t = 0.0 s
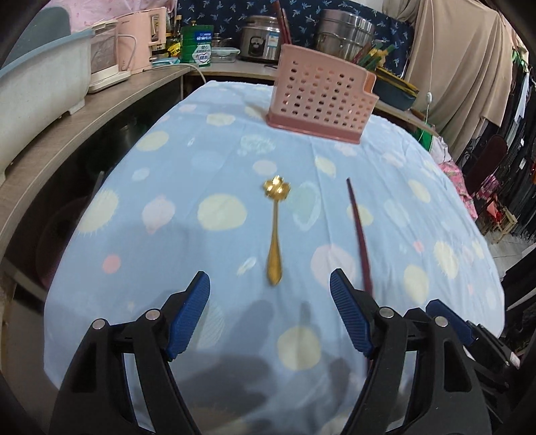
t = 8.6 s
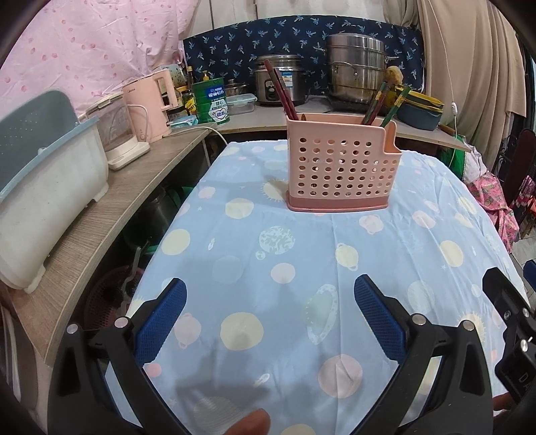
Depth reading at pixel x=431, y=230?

26.9 cm.

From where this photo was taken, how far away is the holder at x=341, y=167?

27.7 cm.

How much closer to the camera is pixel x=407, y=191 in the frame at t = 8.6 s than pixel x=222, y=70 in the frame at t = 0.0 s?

22.1 cm.

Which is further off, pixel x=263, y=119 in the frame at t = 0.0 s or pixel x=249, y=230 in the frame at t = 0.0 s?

Pixel x=263, y=119 in the frame at t = 0.0 s.

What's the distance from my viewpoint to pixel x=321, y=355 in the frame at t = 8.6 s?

17.0 cm.

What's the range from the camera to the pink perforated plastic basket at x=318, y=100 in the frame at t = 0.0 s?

28.7 cm.

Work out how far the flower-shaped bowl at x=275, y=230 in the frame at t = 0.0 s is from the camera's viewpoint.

19.1 cm.

